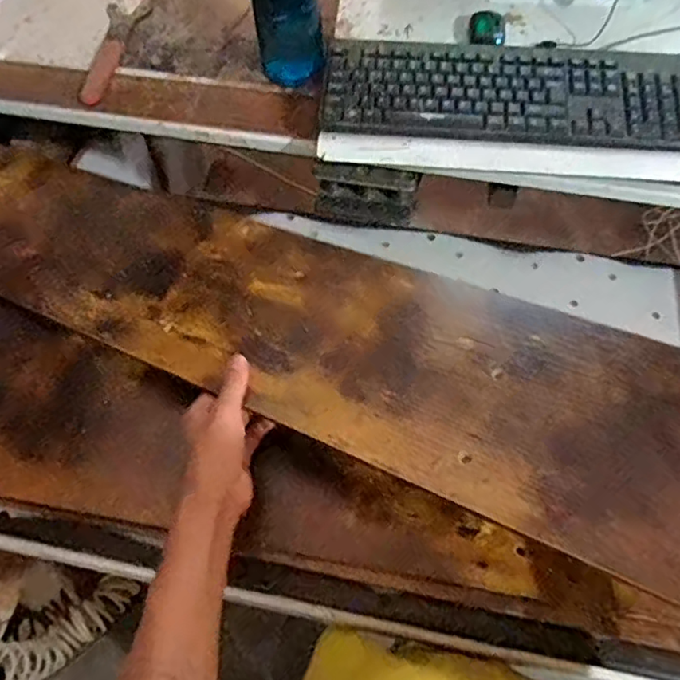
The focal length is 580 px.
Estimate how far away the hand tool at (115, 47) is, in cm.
84.6
